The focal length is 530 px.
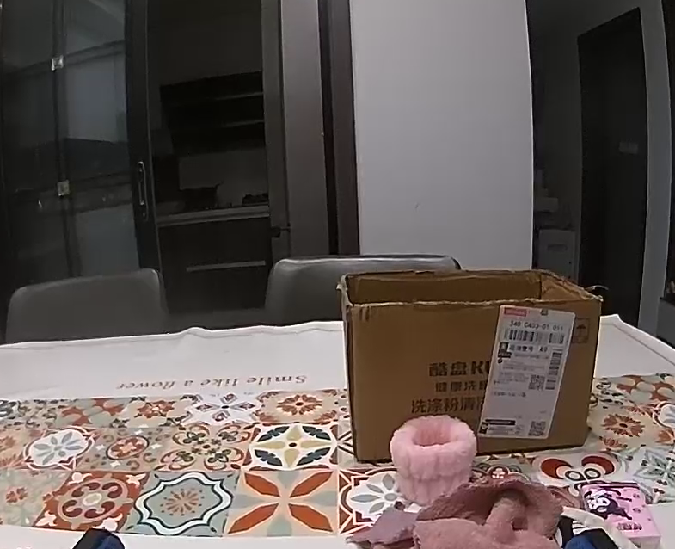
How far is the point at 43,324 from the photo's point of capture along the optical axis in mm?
955

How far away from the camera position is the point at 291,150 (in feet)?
6.096

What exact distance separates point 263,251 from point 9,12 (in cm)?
229.7

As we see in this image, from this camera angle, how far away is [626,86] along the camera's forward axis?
2.792 meters

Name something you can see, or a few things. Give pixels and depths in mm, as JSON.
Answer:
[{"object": "dusty-pink fleece cloth", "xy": [489, 543], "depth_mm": 257}, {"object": "open brown cardboard box", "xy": [468, 362], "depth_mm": 439}]

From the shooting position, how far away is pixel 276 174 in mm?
1938

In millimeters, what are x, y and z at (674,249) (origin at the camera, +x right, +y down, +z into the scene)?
(1776, -215, 2415)

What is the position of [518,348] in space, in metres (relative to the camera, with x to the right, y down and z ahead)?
(0.157, 0.060, 0.438)

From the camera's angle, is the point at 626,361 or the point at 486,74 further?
the point at 486,74

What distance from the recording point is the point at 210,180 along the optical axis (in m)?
3.817

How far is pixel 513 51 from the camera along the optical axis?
1585 millimetres

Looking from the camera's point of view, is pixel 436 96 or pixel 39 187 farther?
pixel 39 187

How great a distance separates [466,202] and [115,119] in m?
1.256

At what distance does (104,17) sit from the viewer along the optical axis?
167.7cm

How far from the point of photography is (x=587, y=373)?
0.445 m

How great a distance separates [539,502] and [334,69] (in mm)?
1559

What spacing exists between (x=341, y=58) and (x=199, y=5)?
2.258 meters

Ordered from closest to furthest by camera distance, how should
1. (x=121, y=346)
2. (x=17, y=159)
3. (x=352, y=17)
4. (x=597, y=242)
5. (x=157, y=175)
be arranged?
(x=121, y=346), (x=352, y=17), (x=17, y=159), (x=597, y=242), (x=157, y=175)
